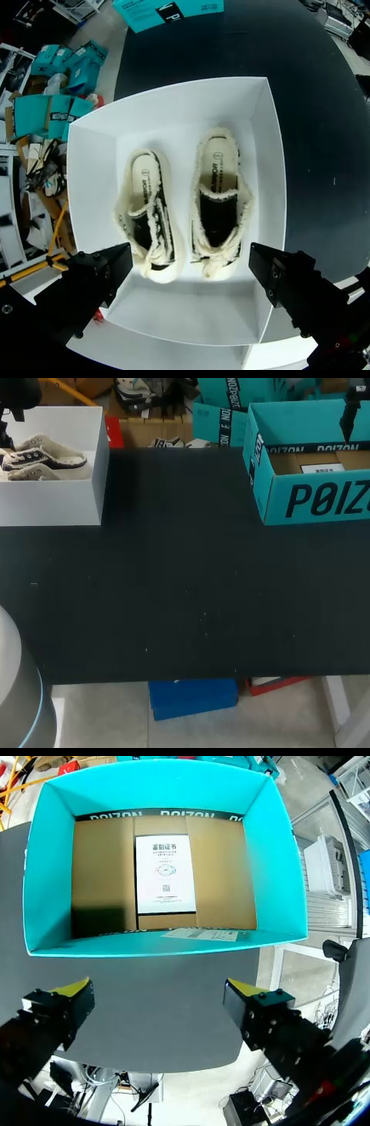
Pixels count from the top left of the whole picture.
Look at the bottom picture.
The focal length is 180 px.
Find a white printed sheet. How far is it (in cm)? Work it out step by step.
Location: (162, 871)
Opposite edges: (135, 875), (192, 874)
Size in the image = √((192 - 135)² + (875 - 874)²) = 57 px
True size ≈ 11.3 cm
Depth = focal length × true size / size in the image = 180 × 11.3 / 57 = 35.7 cm
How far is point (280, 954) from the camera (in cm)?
108.7
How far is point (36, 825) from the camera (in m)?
0.198
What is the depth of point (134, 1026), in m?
0.352
